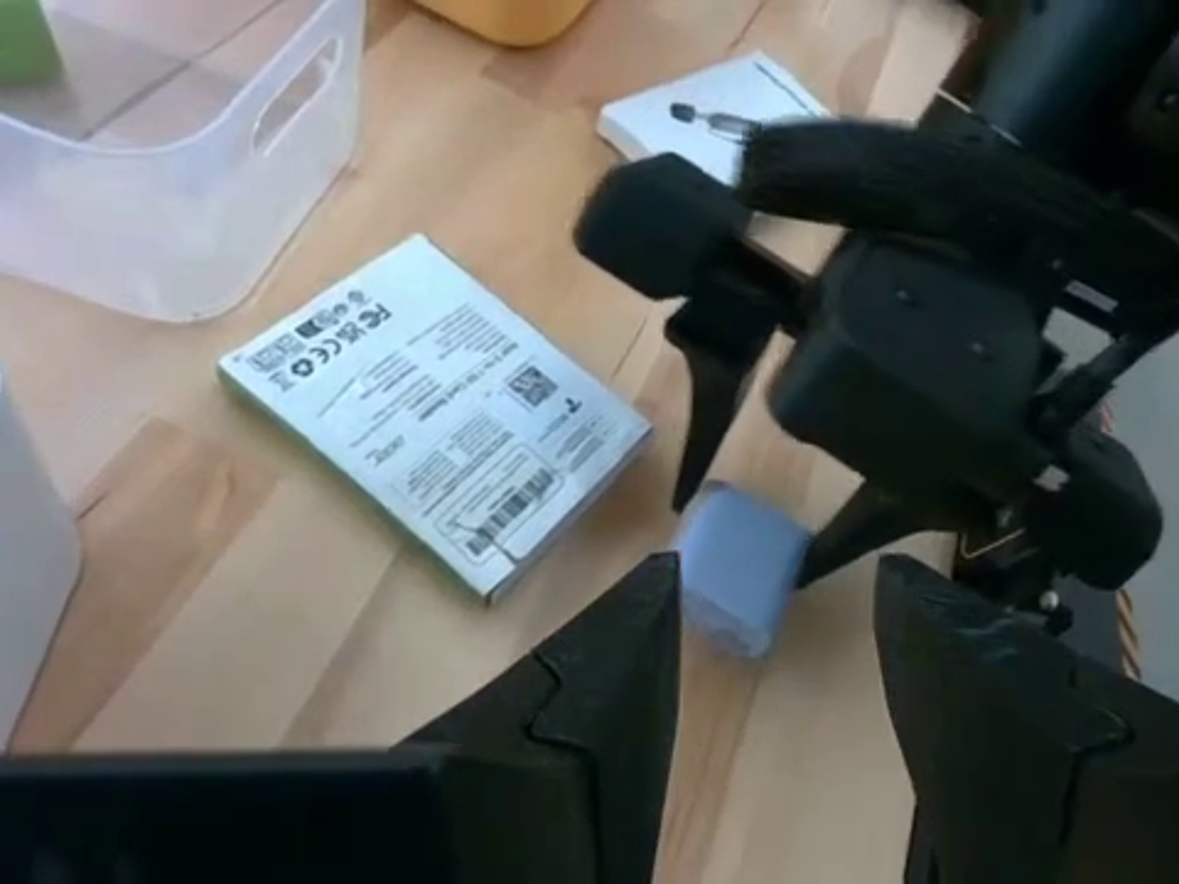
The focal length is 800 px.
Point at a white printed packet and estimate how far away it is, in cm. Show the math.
Position in the image: (435, 408)
Edge pixels: (315, 298), (576, 518)
Span in pixels = sqrt((576 - 315)^2 + (518 - 298)^2) = 341 px
Physical span: about 11.4 cm
Distance = focal length * physical span / span in pixels = 800 * 11.4 / 341 = 26.7 cm
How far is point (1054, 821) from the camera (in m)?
0.06
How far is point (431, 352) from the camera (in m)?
0.26
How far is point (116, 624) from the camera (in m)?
0.22
